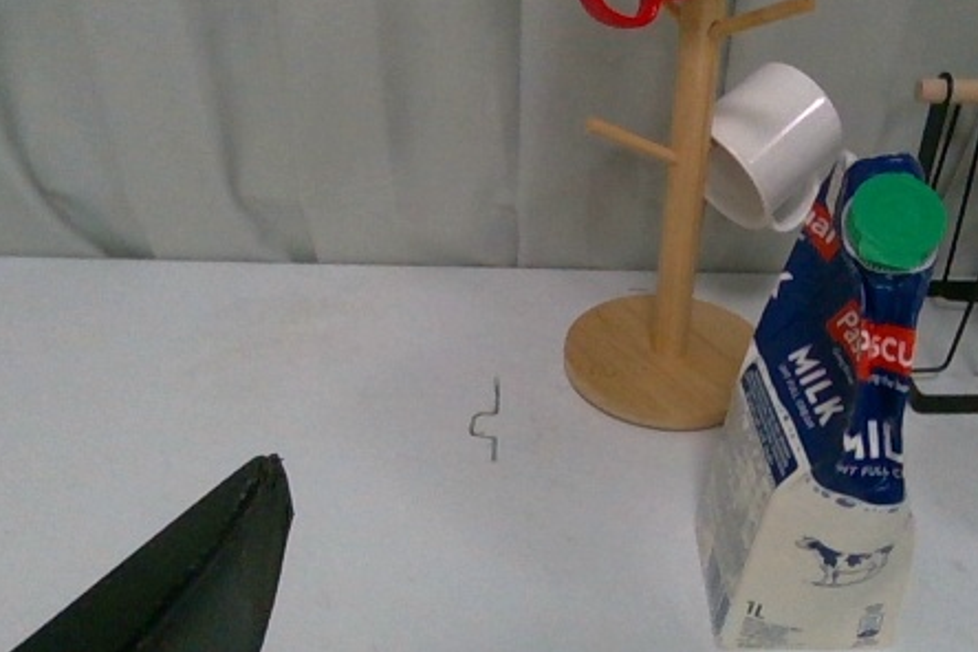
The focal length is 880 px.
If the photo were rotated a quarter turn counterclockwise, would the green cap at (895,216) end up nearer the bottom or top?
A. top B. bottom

A.

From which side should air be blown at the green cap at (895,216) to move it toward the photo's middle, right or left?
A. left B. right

B.

